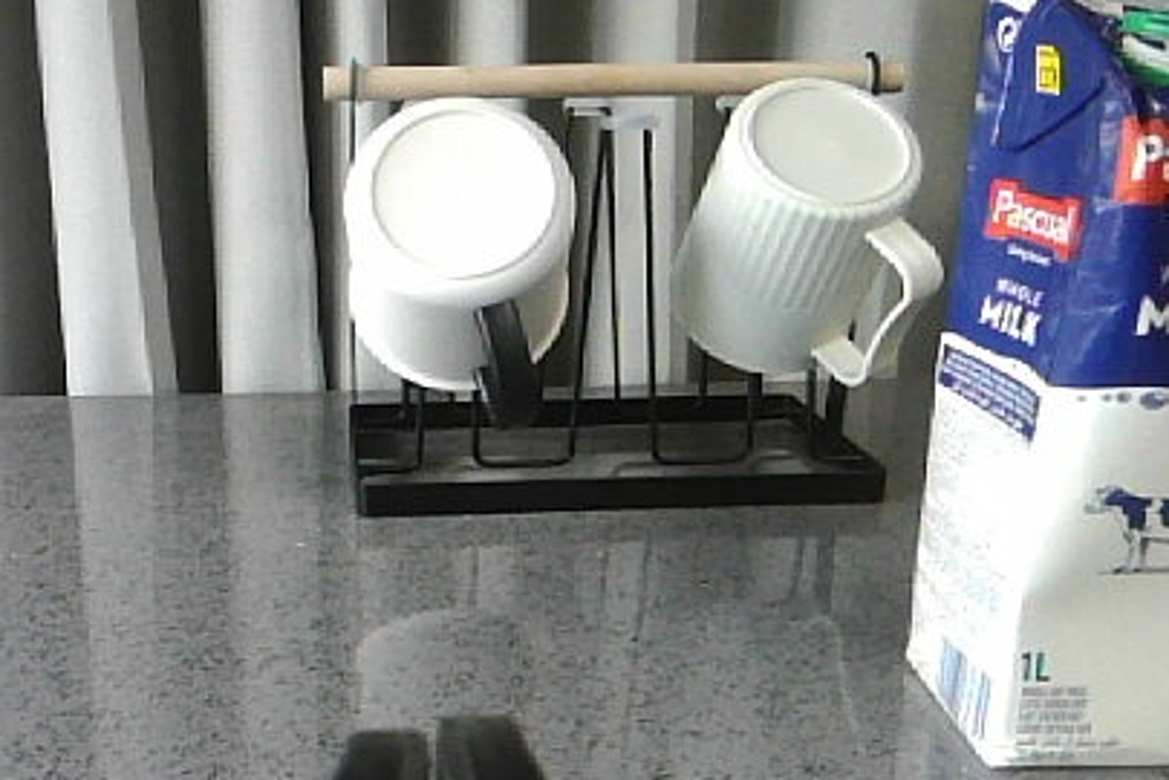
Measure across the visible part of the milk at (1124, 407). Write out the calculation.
Real span ≈ 19.5 cm
Endpoints: (1086, 765), (1168, 10)
Apparent span = √((1168 - 1086)² + (765 - 10)²) = 759 px
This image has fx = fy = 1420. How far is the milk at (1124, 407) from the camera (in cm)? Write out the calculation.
Depth = focal length · real span / apparent span = 1420 · 19.5 / 759 = 36.5 cm
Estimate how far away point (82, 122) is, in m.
0.722
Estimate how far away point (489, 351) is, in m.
0.517
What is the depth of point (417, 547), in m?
0.549
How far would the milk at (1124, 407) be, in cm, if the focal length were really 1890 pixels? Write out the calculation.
Depth = focal length · real span / apparent span = 1890 · 19.5 / 759 = 48.6 cm
